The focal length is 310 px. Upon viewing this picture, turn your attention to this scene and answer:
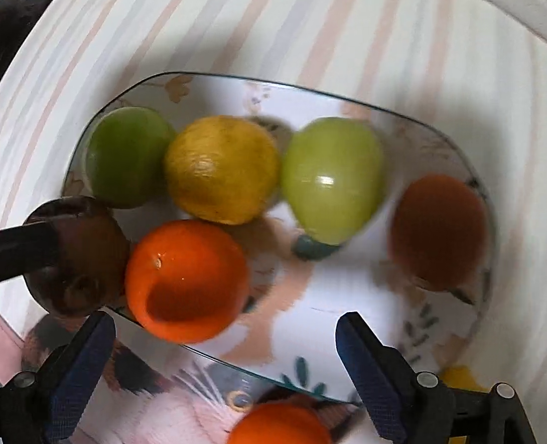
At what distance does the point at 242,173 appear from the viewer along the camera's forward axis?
13.6 centimetres

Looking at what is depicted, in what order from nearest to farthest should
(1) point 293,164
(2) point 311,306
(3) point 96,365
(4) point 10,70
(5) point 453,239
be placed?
(3) point 96,365, (5) point 453,239, (1) point 293,164, (2) point 311,306, (4) point 10,70

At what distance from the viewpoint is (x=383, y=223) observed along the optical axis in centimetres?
17.2

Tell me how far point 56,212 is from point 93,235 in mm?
27

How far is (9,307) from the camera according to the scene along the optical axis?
0.212m

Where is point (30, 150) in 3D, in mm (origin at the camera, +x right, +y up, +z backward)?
(-228, 73, -225)

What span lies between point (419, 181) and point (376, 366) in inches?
3.51

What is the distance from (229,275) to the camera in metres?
0.136

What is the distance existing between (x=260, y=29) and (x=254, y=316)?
203mm

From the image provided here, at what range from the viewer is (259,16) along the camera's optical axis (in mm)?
206

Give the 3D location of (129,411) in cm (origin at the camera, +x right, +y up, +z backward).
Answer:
(-10.5, -14.5, -18.6)

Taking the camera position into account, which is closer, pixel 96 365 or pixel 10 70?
pixel 96 365

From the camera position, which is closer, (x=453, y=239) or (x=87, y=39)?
(x=453, y=239)

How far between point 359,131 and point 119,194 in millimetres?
125

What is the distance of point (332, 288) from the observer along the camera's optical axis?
6.77 inches

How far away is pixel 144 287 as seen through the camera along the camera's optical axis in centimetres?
13.2

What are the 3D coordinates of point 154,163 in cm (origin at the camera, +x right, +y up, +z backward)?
(-6.2, 3.1, -15.4)

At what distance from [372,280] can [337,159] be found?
77 millimetres

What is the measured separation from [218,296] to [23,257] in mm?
85

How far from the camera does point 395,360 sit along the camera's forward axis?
8.4cm

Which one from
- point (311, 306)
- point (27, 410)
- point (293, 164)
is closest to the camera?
point (27, 410)

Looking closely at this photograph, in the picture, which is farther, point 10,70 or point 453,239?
point 10,70

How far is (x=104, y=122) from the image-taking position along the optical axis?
147 mm
